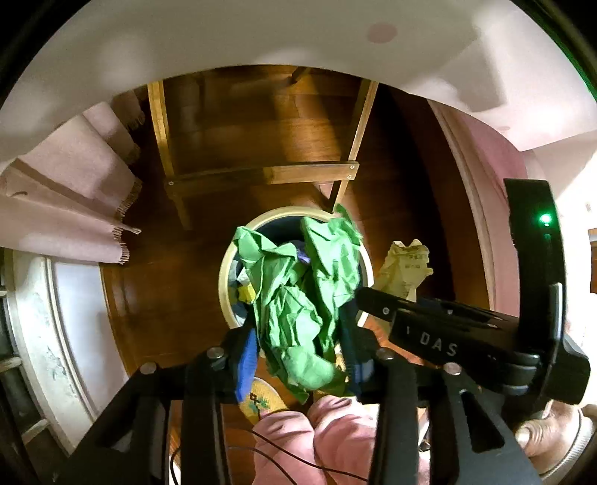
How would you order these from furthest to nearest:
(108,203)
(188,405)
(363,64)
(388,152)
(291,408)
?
(388,152) > (291,408) > (108,203) > (363,64) > (188,405)

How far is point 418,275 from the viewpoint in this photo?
0.525 feet

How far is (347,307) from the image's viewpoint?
4.07 inches

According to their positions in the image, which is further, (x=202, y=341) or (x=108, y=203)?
(x=202, y=341)

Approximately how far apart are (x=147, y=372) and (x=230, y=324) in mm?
253

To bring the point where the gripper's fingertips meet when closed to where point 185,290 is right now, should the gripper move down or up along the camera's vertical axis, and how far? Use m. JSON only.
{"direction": "down", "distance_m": 0.059}

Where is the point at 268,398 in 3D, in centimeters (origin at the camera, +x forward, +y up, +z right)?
(48.1, -36.2, -7.1)

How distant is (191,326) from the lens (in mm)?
498

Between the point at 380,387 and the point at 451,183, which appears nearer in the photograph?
the point at 380,387

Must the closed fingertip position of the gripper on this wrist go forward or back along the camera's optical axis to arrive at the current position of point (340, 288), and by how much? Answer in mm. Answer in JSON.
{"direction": "back", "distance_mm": 29}

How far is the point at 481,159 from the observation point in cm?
35.8

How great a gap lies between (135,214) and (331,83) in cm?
80.3

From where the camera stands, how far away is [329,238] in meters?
0.104

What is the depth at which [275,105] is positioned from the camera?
63.3cm

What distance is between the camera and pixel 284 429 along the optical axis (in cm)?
38.6

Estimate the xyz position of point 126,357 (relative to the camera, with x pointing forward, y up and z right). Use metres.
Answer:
(0.406, -0.263, -0.424)

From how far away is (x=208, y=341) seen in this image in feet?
1.658

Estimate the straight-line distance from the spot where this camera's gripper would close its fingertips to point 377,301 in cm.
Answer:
6.0

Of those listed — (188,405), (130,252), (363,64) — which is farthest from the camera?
(130,252)

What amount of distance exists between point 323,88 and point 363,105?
0.451 metres

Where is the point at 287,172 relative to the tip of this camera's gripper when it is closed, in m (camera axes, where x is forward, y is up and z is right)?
(0.322, 0.198, -0.020)

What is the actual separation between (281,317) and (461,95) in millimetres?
155

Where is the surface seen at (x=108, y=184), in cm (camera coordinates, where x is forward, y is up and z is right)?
(32.6, 13.3, -37.6)

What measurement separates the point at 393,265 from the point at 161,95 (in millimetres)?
412

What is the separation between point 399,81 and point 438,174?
58.9 cm

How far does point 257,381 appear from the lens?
19.80 inches
